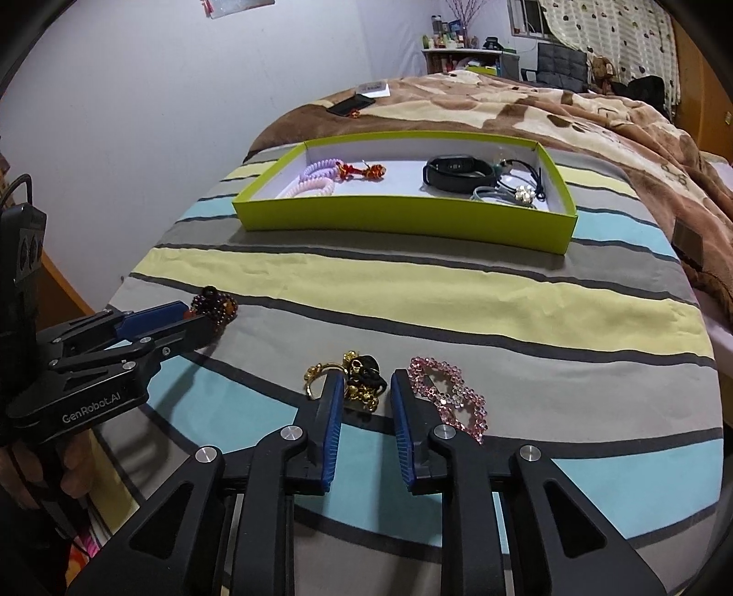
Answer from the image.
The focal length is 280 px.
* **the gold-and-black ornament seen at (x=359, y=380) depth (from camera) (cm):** 12.4
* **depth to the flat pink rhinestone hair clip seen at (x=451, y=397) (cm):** 11.9
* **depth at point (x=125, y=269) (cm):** 110.1
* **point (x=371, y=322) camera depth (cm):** 15.5
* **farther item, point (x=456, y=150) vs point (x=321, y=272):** point (x=456, y=150)
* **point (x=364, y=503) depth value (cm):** 9.7
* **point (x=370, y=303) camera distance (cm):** 16.3
